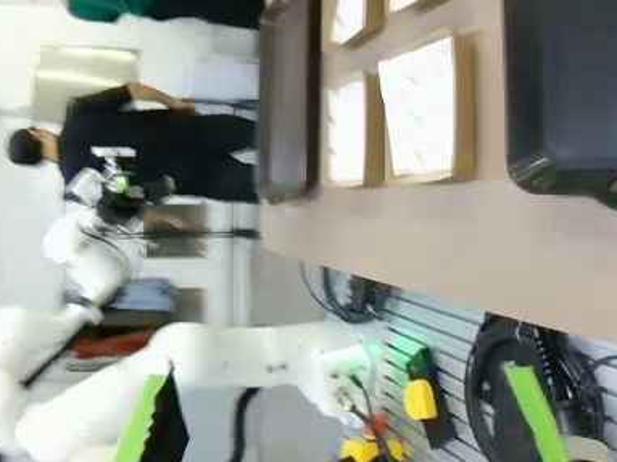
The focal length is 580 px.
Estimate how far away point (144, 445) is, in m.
0.111
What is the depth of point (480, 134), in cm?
53.7
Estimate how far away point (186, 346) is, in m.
0.924
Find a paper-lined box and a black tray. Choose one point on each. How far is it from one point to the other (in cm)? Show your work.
Paper-lined box: at (426, 81), depth ≈ 59.3 cm
Black tray: at (289, 24), depth ≈ 103.2 cm
Gap across the image ≈ 27.2 cm
Depth gap = 103.2 − 59.3 = 43.9 cm
Distance = √(gap across the image² + depth gap²) = √(27.2² + 43.9²) = 51.6 cm
